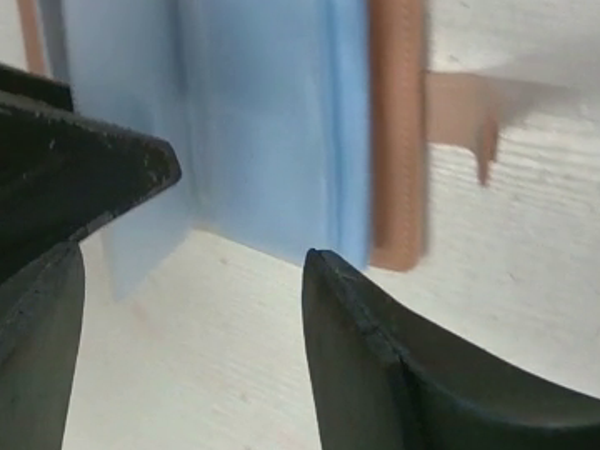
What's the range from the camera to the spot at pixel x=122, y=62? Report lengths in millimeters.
approx. 229 millimetres
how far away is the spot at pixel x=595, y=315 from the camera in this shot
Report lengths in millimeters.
approx. 226 millimetres
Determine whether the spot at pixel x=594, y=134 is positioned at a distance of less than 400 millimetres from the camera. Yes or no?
yes
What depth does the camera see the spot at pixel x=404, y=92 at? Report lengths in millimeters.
approx. 220 millimetres
